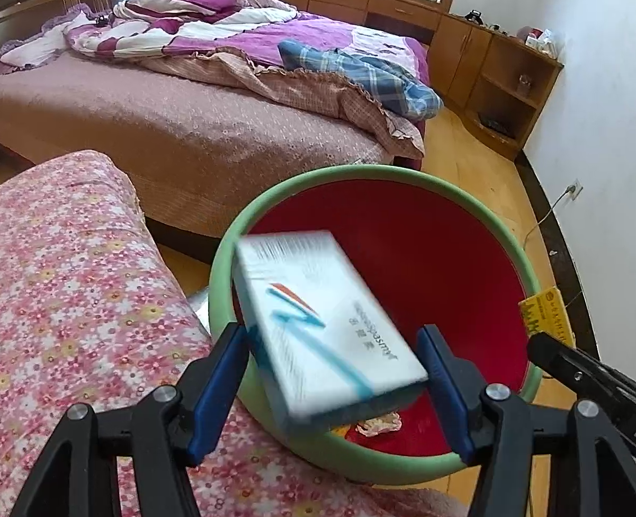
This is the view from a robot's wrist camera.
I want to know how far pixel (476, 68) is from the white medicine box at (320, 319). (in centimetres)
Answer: It comes to 263.7 centimetres.
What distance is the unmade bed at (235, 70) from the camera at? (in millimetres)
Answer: I'd say 624 millimetres.
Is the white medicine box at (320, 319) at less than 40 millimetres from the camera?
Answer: no
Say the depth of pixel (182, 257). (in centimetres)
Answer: It's 85.4 centimetres away.
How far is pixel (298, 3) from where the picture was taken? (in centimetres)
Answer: 220.7 centimetres.
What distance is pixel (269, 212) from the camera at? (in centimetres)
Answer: Depth: 23.3 centimetres.
